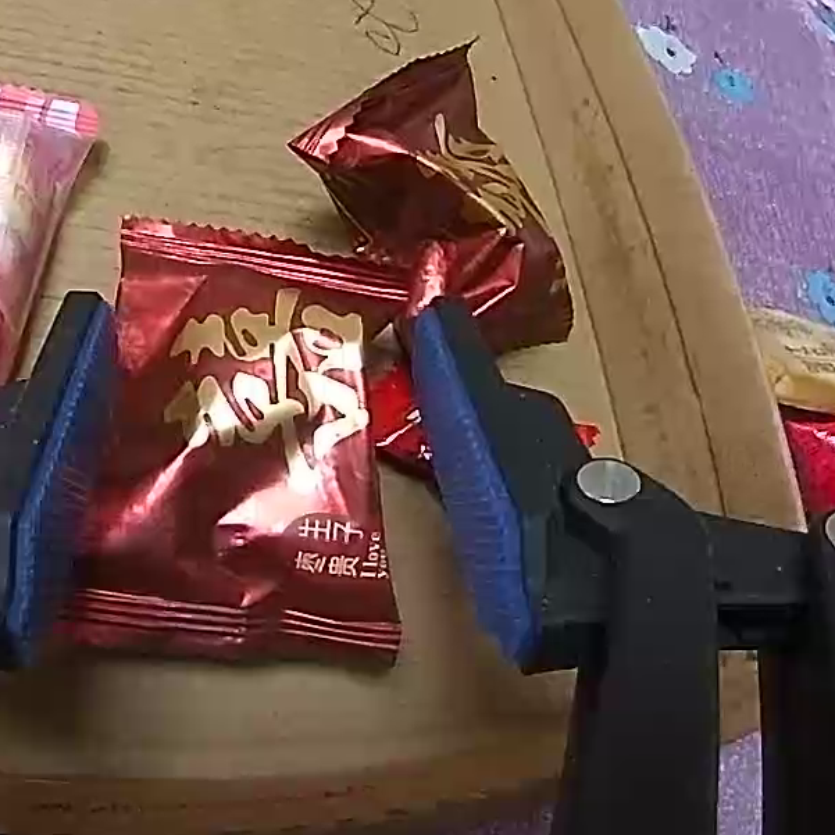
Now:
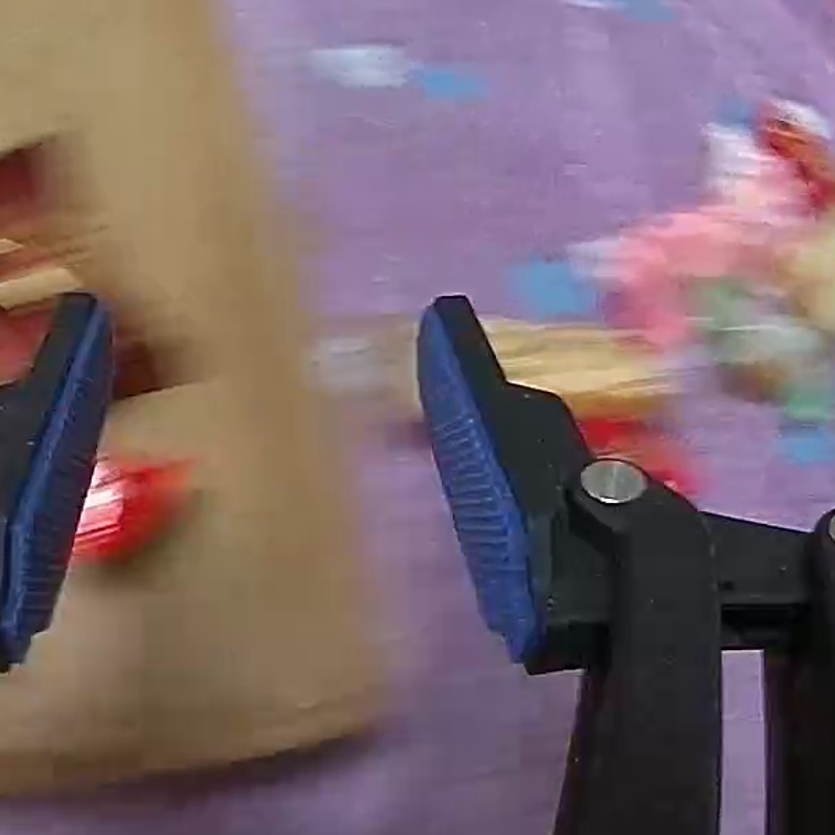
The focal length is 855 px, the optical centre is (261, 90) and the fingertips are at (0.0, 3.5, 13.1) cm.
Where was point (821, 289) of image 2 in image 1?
out of view
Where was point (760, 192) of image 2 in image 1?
out of view
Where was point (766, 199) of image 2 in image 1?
out of view
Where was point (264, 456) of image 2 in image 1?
[679, 425]
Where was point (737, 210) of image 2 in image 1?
out of view
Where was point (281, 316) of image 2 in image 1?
[714, 281]
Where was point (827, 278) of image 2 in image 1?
out of view
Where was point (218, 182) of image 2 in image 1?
[607, 135]
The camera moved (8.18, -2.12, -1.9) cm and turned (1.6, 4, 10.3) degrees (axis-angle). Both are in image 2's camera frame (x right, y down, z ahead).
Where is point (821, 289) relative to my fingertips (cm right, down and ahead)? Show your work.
Same point in image 1: out of view, so can't triangulate
Estimated depth: about 25.3 cm
Right of the camera: about 20.1 cm
Down from the camera: about 7.2 cm
From the fingertips = (right, down, depth) - fingertips = (20.1, 7.2, 25.3) - (0.0, 3.5, 13.1) = (20.1, 3.7, 12.2) cm
Is that point where the fingertips would close? no
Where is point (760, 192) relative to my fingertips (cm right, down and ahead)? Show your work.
Same point in image 1: out of view, so can't triangulate
Estimated depth: about 27.2 cm
Right of the camera: about 18.2 cm
Down from the camera: about 3.7 cm
From the fingertips = (right, down, depth) - fingertips = (18.2, 3.7, 27.2) - (0.0, 3.5, 13.1) = (18.2, 0.2, 14.1) cm
Is that point where the fingertips would close? no
